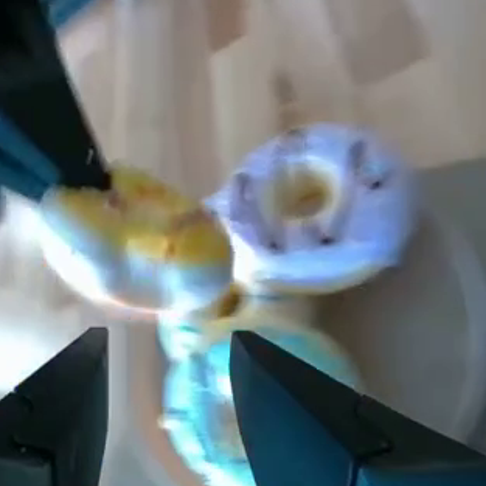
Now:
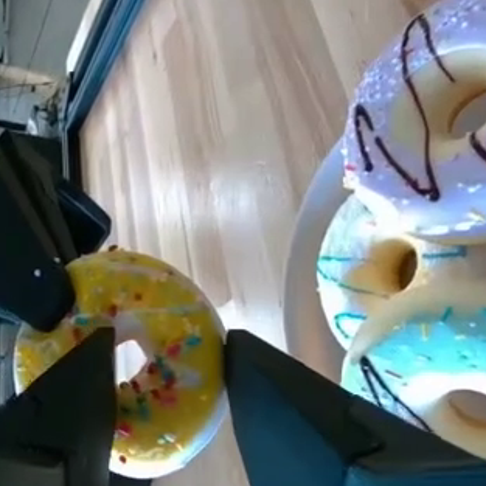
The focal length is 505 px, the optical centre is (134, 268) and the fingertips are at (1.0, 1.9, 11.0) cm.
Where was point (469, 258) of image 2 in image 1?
[283, 303]
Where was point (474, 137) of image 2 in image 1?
[309, 220]
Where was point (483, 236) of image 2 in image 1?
[300, 287]
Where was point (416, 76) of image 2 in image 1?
[285, 167]
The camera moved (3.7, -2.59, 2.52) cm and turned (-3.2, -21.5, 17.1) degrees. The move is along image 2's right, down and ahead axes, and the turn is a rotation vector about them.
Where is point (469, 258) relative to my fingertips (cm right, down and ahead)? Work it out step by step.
Match in image 1: (283, 303)
Lens distortion: small
Corrected for the turn = (283, 303) rotated by (3.2, 21.5, -17.1) degrees = (525, 192)
Disparity in y = 192 - 258 = -66 px
Pixels from centre = 192 - 268 = -76 px
Depth = (focal length * move down - pixels from centre * move ahead) / disparity = (505 * (-2.59) - (-76) * 2.52) / (-66) = (-1307.95 - (-191.52)) / (-66) = -1116.43 / (-66) = 16.9 cm
Right of the camera = (x - centre x) * depth / focal length = (469 - 134) * 16.9 / 505 = 11.2 cm
Down from the camera = (y - centre y) * depth / focal length = (258 - 268) * 16.9 / 505 = -0.3 cm
From the fingertips = (right, down, depth) - fingertips = (11.2, -0.3, 16.9) - (1.0, 1.9, 11.0) = (10.2, -2.2, 5.9) cm
If I closed now, would that point be between the fingertips? no
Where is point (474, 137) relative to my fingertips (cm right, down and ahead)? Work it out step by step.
Match in image 1: (309, 220)
Lens distortion: small
Corrected for the turn = (309, 220) rotated by (3.2, 21.5, -17.1) degrees = (532, 82)
Disparity in x = 532 - 474 = 58 px
Pixels from centre = 532 - 134 = 398 px
Depth = (focal length * move right - pixels from centre * move ahead) / disparity = (505 * 3.7 - 398 * 2.52) / 58 = (1868.5 - 1002.96) / 58 = 865.54 / 58 = 14.9 cm
Right of the camera ~ 10.2 cm
Down from the camera ~ -4.0 cm
From the fingertips = (right, down, depth) - fingertips = (10.2, -4.0, 14.9) - (1.0, 1.9, 11.0) = (9.2, -5.9, 3.9) cm
If I closed now, would that point be between the fingertips? no
